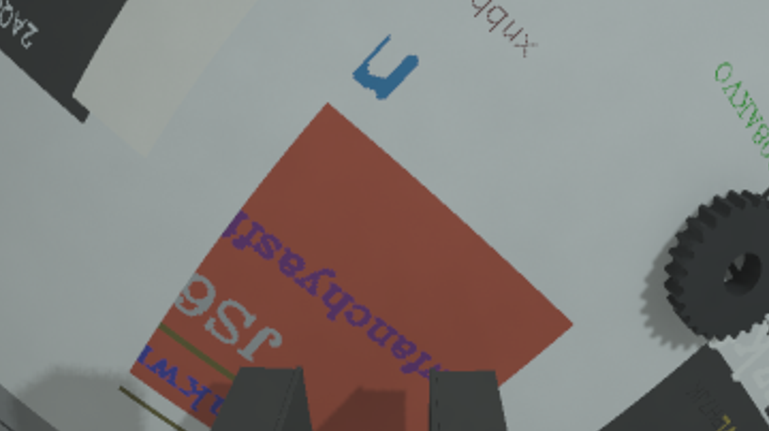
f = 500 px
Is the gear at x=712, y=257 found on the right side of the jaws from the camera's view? Yes.
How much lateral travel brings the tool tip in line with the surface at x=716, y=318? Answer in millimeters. Right: 83 mm.
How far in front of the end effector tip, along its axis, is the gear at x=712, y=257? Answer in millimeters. Approximately 14 mm.
